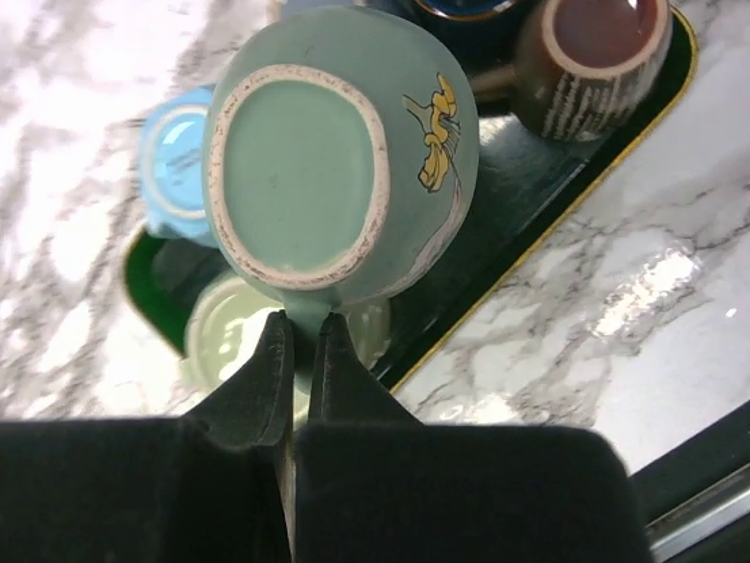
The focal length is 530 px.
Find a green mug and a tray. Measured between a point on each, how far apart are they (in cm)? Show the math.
Green mug: pixel (341, 145), depth ~ 11.0 cm
Tray: pixel (535, 179), depth ~ 28.4 cm
Difference in the image plane ~ 10.8 cm
Depth difference = 28.4 - 11.0 = 17.4 cm
Total distance = sqrt(difference in the image plane**2 + depth difference**2) = sqrt(10.8**2 + 17.4**2) = 20.5 cm
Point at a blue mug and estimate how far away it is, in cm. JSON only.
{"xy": [170, 152], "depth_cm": 22.2}
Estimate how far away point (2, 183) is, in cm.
39.9
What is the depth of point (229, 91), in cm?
11.6
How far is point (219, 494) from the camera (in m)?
0.048
